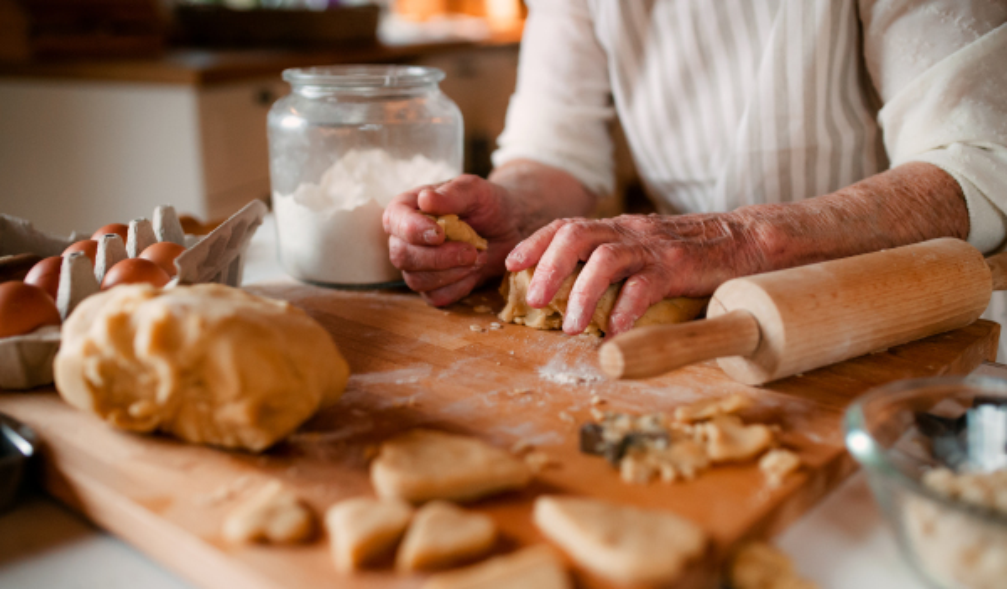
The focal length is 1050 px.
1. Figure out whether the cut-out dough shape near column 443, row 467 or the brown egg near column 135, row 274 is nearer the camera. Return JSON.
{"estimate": "cut-out dough shape"}
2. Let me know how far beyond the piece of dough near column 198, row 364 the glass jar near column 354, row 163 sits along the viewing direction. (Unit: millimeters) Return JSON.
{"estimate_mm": 317}
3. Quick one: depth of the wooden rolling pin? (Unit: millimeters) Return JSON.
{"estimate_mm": 671}
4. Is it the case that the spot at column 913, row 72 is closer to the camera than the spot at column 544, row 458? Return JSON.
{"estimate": false}
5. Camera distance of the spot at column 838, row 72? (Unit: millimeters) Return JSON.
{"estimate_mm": 955}
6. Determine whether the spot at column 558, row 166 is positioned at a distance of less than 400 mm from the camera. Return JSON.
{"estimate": false}
